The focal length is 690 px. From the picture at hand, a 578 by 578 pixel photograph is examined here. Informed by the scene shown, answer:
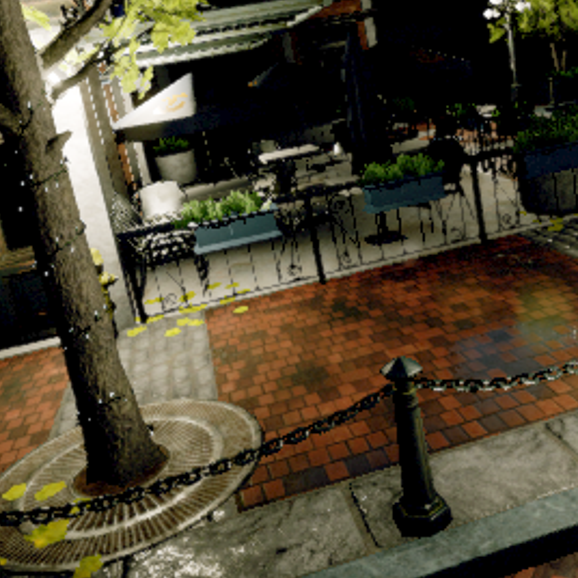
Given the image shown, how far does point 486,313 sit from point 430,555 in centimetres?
305

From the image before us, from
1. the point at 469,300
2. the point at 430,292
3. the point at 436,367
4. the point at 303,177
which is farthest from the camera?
the point at 303,177

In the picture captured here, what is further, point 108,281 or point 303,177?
point 303,177

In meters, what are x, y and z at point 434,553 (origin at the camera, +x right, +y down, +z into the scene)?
(0.70, 1.23, 3.37)

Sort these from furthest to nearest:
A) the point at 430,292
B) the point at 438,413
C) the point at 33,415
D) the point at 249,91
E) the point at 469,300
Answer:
1. the point at 249,91
2. the point at 430,292
3. the point at 469,300
4. the point at 33,415
5. the point at 438,413

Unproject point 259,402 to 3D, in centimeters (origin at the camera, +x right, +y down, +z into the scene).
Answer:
(-20, 82, 533)

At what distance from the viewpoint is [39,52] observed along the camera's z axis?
425cm

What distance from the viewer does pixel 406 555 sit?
3405mm

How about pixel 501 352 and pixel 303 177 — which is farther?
pixel 303 177

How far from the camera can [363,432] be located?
15.1 ft

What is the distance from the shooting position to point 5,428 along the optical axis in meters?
5.86

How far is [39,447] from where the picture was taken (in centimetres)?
531

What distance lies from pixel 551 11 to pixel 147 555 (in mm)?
19606

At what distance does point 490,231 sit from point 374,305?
241cm

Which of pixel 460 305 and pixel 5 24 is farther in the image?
pixel 460 305

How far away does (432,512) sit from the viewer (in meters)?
3.53

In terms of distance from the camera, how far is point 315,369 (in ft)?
18.6

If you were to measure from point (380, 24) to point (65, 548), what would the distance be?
25.2m

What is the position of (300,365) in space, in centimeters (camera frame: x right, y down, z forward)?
(12, 60, 581)

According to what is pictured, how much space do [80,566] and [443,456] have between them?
205cm

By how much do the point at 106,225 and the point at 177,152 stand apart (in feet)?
34.7

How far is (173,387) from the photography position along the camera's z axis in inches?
231

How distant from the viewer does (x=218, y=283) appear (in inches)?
330
